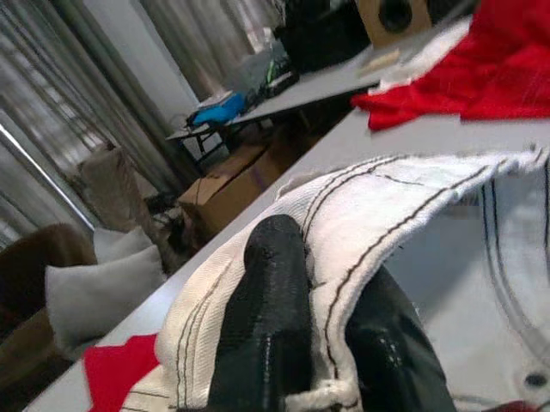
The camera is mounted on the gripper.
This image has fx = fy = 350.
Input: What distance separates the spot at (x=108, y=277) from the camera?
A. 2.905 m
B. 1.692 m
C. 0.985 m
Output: C
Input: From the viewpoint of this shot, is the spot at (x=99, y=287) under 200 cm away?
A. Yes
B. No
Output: A
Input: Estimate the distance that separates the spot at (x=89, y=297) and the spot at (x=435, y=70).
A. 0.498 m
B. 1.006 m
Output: B
